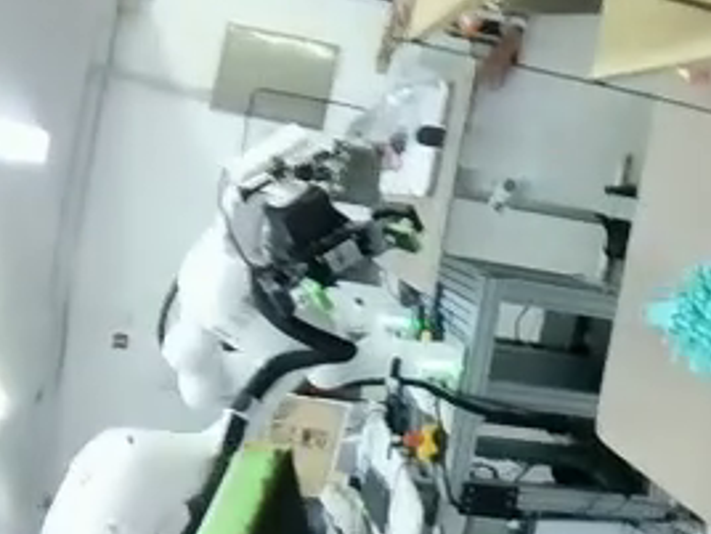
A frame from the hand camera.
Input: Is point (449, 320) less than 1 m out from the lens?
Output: no
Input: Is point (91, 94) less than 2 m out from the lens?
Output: no
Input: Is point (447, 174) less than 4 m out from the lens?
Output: yes
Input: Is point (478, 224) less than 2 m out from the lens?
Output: no
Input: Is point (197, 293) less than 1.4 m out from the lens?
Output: yes
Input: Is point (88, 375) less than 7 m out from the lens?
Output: yes
